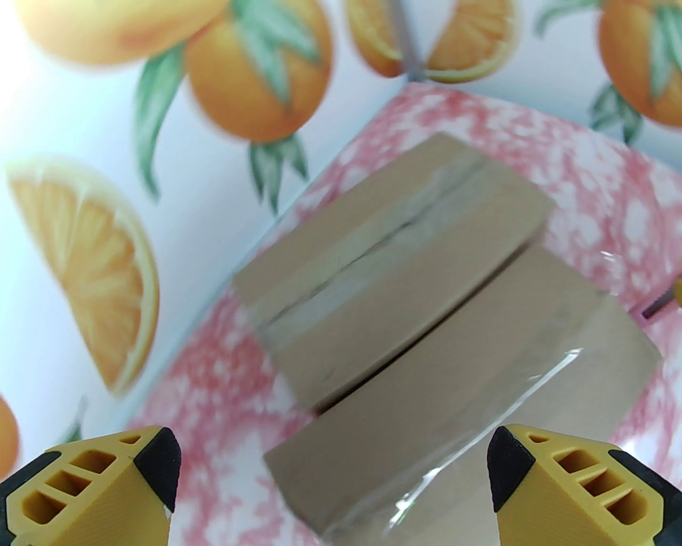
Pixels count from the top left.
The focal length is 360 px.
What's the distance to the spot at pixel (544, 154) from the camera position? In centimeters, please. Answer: approximately 45.5 centimeters
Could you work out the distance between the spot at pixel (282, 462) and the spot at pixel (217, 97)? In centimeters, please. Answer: approximately 40.5 centimeters
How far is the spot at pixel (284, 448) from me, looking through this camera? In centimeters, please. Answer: approximately 19.7 centimeters
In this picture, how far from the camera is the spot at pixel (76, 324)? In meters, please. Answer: approximately 0.356 meters
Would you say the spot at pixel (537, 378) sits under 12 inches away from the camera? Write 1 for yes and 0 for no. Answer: 1
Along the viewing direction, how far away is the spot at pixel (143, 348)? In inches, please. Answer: approximately 17.9 inches
